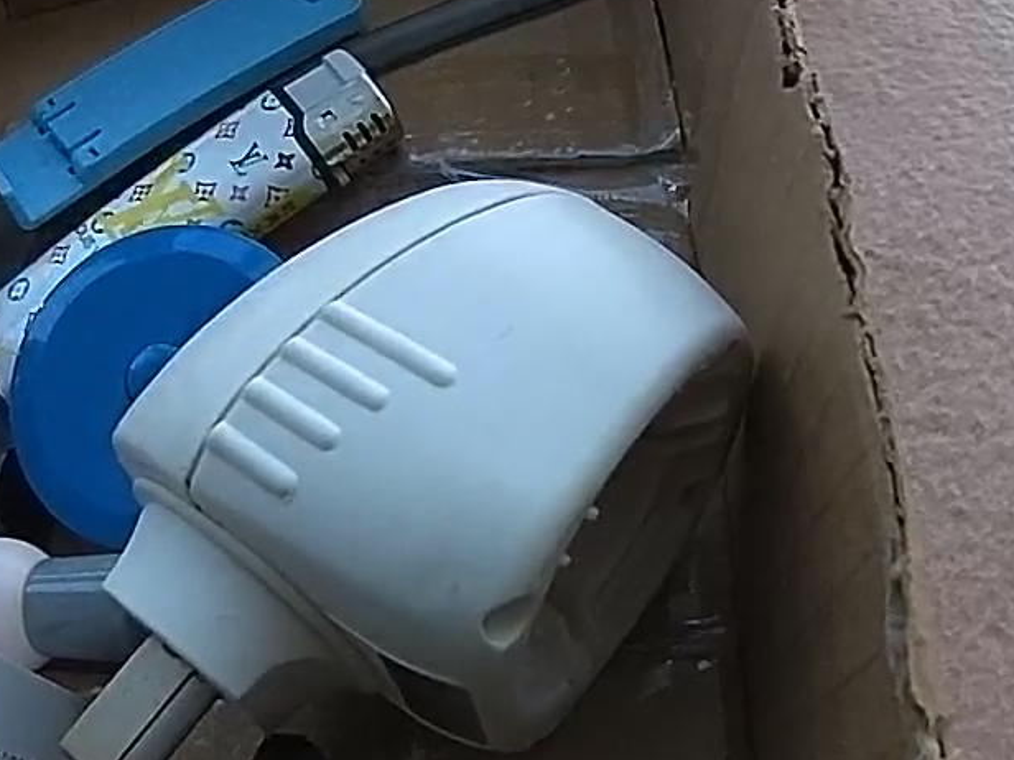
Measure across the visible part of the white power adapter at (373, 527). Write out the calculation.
True size ≈ 6.2 cm
Edges: (244, 708), (600, 210)
Apparent size = sqrt((600 - 244)^2 + (708 - 210)^2) = 612 px
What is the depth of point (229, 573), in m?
0.094
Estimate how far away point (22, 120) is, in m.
0.180
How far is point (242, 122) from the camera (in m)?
0.157
